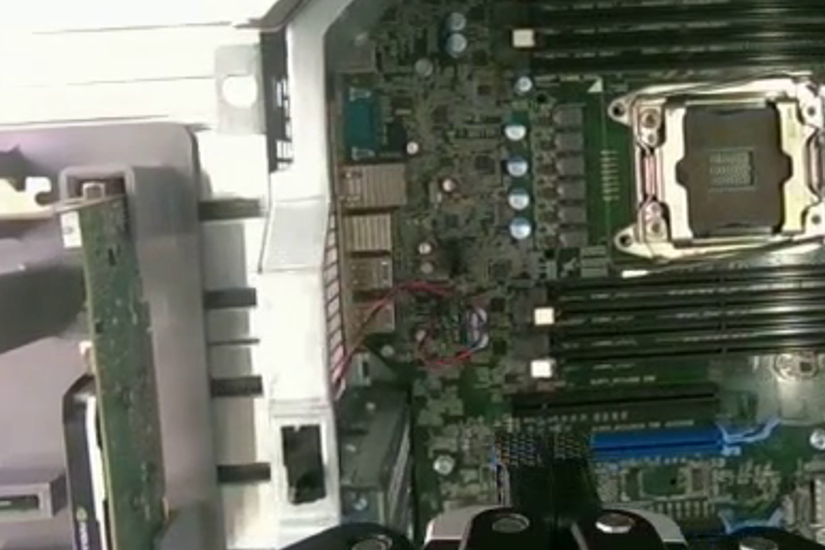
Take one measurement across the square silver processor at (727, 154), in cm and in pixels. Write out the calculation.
True span ≈ 7.1 cm
Edge pixels: (723, 83), (734, 249)
Span in pixels = √((734 − 723)² + (249 − 83)²) = 166 px
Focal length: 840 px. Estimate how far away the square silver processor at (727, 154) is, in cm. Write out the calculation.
Distance = focal length × true span / span in pixels = 840 × 7.1 / 166 = 35.9 cm
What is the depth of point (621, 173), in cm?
36.0
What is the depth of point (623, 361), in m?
0.361
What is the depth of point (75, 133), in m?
0.367
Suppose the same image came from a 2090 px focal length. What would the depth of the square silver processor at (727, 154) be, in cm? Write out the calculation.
Distance = focal length × true span / span in pixels = 2090 × 7.1 / 166 = 89.4 cm
